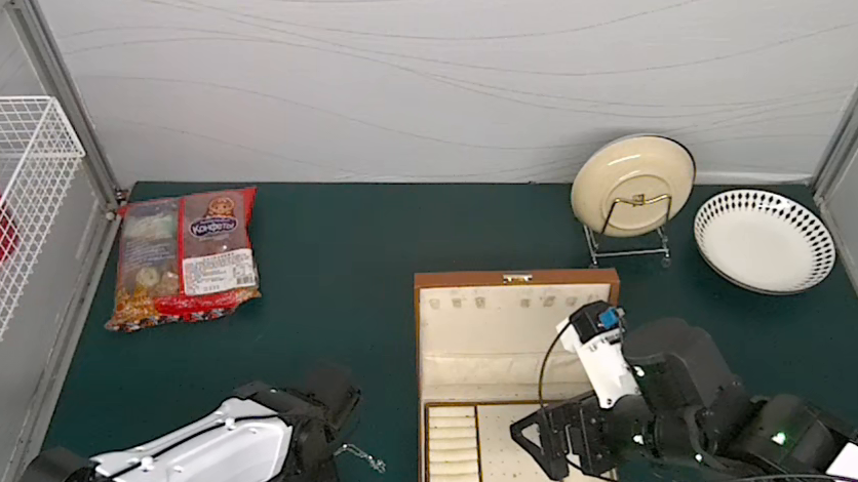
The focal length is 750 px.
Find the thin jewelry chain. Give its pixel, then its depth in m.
(381, 467), 0.930 m
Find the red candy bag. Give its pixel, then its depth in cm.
(185, 256), 108.1 cm
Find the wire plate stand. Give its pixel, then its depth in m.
(661, 252), 1.121 m
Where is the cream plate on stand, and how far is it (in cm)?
(629, 186), 103.0 cm
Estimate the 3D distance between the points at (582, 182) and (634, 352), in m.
0.486
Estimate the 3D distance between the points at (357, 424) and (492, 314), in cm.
20.1
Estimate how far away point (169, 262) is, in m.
1.086
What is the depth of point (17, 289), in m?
0.692
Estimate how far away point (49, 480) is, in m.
0.467
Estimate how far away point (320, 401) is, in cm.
73.8
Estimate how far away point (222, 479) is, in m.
0.564
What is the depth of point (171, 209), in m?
1.139
